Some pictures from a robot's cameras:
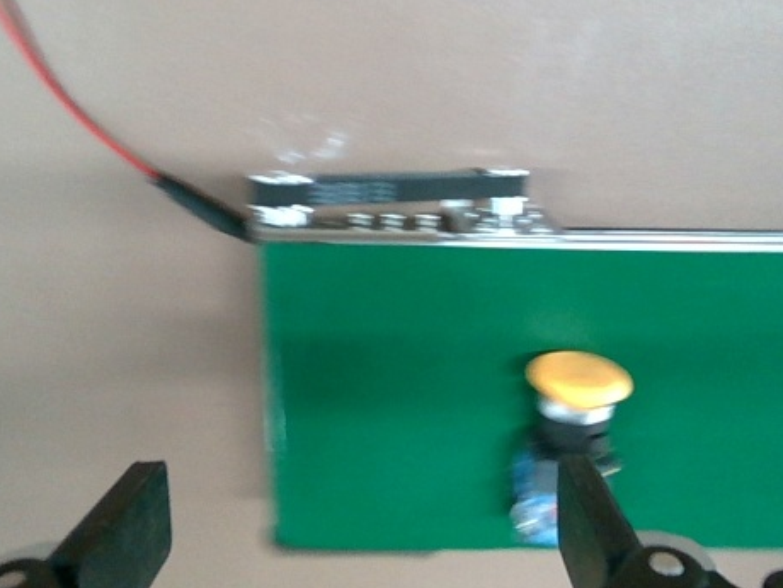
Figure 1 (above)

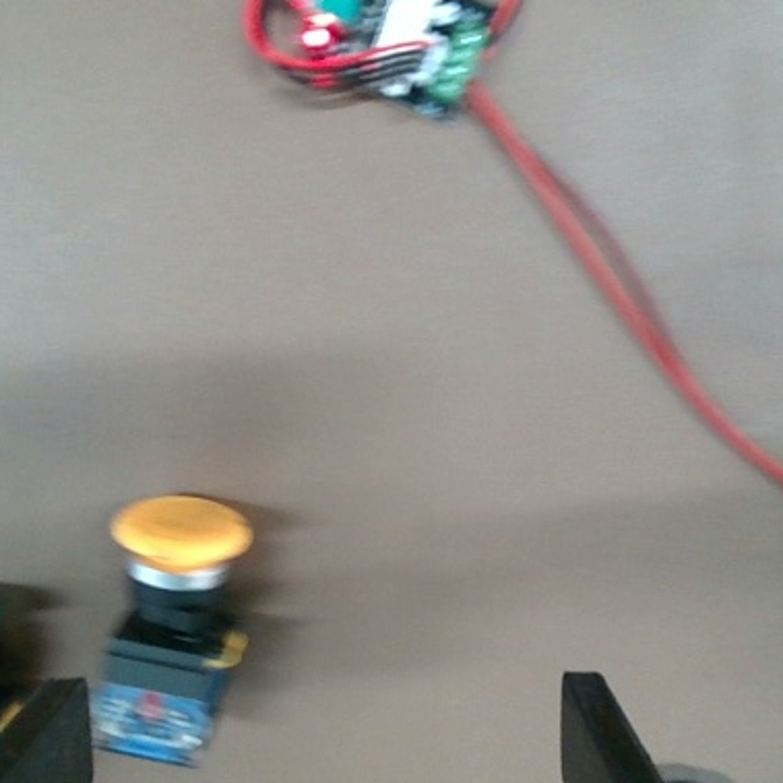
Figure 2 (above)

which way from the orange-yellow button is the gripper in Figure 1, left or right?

left

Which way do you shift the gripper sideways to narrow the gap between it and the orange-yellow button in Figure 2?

left

